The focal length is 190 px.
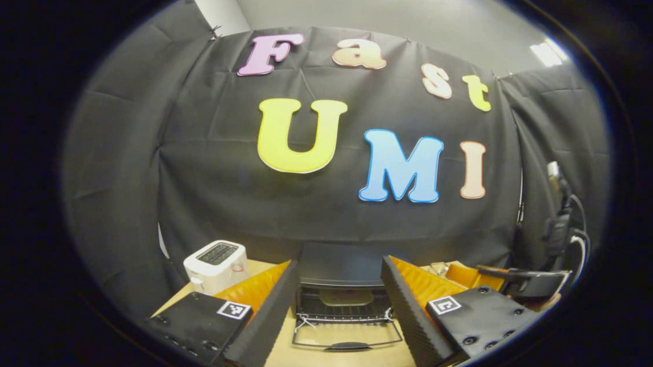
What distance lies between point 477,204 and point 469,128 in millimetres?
431

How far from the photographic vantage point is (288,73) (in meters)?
0.660

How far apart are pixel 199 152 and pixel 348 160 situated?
0.640 m

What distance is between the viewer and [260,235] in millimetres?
698

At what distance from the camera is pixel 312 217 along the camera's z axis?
69.2 centimetres

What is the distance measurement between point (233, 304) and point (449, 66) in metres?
1.184

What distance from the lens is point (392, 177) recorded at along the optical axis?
26.77 inches

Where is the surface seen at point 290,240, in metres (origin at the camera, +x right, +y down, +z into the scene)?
(-0.146, 0.258, 0.702)

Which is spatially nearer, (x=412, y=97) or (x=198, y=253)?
(x=198, y=253)

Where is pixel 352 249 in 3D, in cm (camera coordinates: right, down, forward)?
(8.1, 23.5, 54.2)

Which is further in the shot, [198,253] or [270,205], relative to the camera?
[270,205]

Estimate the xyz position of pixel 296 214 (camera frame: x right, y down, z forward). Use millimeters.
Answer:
(-114, 135, 690)

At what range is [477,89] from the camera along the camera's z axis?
631 millimetres

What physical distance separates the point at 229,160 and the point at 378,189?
23.78 inches

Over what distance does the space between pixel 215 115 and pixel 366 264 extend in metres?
0.854

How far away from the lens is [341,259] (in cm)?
46.9

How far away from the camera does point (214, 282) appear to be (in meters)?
0.350

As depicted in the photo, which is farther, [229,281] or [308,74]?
[308,74]

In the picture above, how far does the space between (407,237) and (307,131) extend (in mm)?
640

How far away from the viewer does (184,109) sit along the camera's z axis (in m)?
0.631

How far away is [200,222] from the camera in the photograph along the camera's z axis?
686mm
